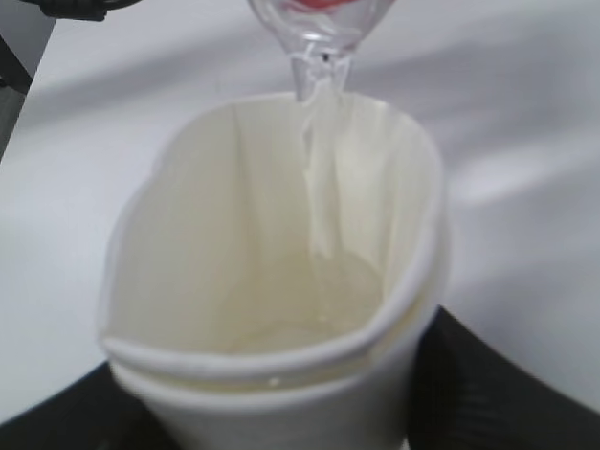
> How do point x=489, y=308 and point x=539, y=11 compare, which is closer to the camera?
The nearer one is point x=489, y=308.
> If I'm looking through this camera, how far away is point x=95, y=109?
0.410 meters from the camera.
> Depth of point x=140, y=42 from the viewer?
0.485 meters, roughly.
